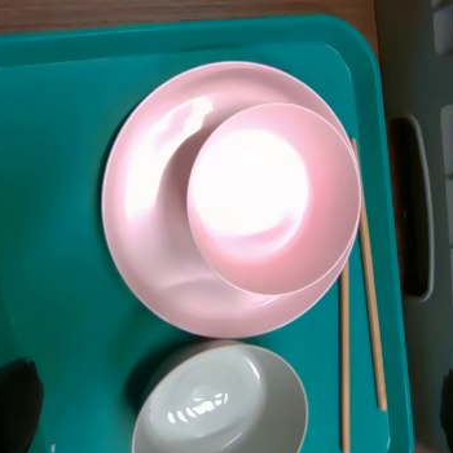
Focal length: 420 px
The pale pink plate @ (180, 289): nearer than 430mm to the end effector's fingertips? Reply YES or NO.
YES

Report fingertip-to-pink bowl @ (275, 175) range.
around 220mm

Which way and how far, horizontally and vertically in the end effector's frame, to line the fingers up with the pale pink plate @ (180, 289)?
42mm to the left / 87mm down

